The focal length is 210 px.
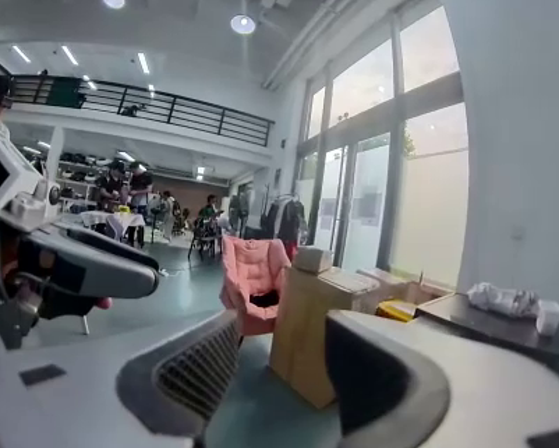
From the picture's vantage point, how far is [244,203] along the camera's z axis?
466.6 cm

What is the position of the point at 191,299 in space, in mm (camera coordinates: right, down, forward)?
(-974, 850, 2195)

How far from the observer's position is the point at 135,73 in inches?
139.95

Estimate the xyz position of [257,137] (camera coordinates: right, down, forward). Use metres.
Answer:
(-0.551, -2.113, 4.839)

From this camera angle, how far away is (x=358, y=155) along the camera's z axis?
284.6 cm

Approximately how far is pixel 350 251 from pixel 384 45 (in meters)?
3.185

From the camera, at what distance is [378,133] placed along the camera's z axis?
8.134 ft

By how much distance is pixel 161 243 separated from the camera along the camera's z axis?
14.063ft

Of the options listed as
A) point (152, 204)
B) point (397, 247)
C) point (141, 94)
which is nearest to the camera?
point (397, 247)

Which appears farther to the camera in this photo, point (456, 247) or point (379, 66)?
point (379, 66)

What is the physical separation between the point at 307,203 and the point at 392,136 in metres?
1.986

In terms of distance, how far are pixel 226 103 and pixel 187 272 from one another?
3.884m

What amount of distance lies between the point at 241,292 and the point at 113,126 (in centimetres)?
465.2

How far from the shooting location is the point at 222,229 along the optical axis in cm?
466.9

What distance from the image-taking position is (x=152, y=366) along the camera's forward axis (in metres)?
0.056

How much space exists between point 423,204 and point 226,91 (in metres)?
4.797

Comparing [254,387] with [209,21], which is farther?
[209,21]

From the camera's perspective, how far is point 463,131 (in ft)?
4.924

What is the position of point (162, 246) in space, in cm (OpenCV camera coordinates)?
(-247.7, 50.2, 411.9)

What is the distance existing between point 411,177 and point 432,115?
0.750 meters

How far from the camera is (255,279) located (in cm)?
186.3

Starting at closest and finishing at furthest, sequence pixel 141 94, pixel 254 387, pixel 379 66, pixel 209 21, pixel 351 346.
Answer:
1. pixel 351 346
2. pixel 254 387
3. pixel 379 66
4. pixel 209 21
5. pixel 141 94

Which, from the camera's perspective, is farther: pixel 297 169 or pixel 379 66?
pixel 297 169
